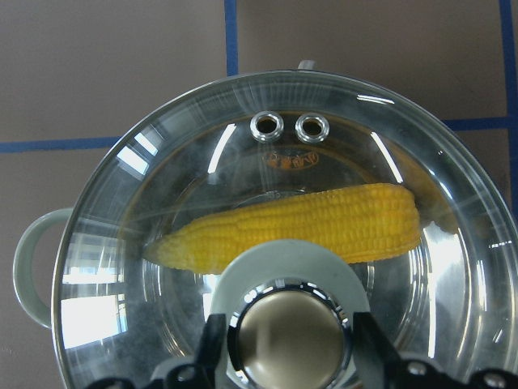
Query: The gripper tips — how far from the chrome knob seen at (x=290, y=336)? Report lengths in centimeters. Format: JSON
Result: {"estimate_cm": 2.1}
